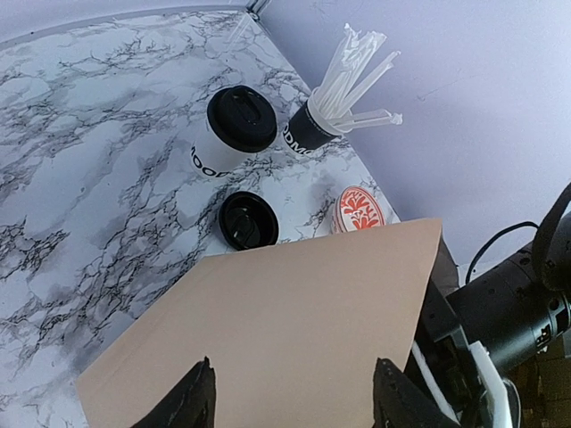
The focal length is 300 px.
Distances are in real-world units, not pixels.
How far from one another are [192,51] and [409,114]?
468mm

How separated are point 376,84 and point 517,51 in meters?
0.32

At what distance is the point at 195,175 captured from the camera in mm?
396

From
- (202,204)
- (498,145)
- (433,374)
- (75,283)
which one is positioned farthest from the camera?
(498,145)

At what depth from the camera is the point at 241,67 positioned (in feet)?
1.72

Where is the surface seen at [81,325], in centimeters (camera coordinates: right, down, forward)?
(-22.1, 11.1, 25.2)

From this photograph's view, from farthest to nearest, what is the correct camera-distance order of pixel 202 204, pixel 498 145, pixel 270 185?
pixel 498 145 > pixel 270 185 > pixel 202 204

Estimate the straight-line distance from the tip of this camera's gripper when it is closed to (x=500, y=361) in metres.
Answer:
0.10

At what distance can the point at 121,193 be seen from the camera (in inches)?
12.82

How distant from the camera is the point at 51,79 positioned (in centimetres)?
29.6

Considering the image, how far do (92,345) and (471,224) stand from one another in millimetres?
766

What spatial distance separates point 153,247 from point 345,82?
1.094 ft

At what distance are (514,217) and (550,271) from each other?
60.3cm

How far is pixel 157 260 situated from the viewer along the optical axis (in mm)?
328

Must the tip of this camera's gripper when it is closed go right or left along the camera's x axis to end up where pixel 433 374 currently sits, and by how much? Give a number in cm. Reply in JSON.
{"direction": "right", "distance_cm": 6.1}

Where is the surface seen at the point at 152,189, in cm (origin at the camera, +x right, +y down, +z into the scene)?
(-17.5, -3.9, 35.1)

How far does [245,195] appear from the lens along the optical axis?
0.41m

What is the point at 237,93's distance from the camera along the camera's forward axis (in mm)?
320

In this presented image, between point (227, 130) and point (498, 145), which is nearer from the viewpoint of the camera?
point (227, 130)

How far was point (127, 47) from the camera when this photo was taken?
38.6 cm

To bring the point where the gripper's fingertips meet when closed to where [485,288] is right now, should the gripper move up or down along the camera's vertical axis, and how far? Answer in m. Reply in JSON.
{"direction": "up", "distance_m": 0.018}

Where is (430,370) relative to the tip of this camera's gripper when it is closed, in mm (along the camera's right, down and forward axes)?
(60, 12, 18)

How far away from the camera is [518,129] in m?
0.48

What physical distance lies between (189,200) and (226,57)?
31.3cm

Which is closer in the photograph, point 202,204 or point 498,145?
point 202,204

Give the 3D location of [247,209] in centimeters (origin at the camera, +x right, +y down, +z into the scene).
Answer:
(-6.1, -1.6, 41.8)

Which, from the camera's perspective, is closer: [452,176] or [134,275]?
[134,275]
